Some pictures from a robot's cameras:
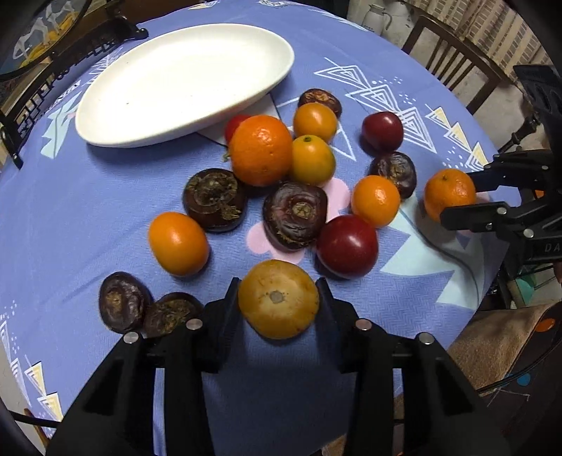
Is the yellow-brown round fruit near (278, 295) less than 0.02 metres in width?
Nope
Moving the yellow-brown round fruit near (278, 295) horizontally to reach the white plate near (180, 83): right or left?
Left
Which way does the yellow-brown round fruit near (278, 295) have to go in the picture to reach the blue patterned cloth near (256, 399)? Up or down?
Down
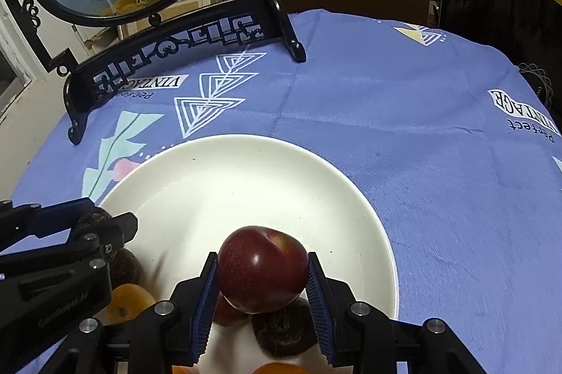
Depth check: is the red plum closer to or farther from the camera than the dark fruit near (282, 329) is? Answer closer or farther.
Closer
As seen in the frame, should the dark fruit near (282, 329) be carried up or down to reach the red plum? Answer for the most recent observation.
Up
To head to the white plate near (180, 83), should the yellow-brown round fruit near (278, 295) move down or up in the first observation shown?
Up
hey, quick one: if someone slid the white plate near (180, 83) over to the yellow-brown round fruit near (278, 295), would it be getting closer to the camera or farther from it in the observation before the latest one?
Closer
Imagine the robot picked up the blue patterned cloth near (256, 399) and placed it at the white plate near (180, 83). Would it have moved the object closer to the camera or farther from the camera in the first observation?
Farther
